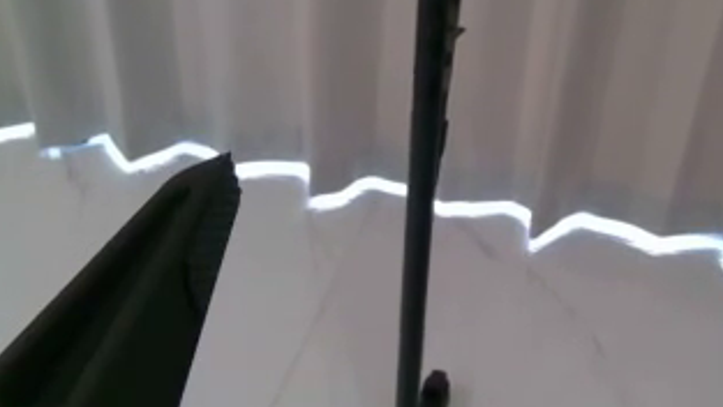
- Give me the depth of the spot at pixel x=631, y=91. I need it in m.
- 1.22 metres
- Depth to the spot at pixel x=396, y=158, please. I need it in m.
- 1.38 metres
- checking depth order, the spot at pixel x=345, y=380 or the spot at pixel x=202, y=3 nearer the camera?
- the spot at pixel x=345, y=380
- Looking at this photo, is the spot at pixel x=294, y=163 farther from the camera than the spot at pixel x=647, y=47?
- yep
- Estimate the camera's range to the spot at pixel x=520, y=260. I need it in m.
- 1.29 metres
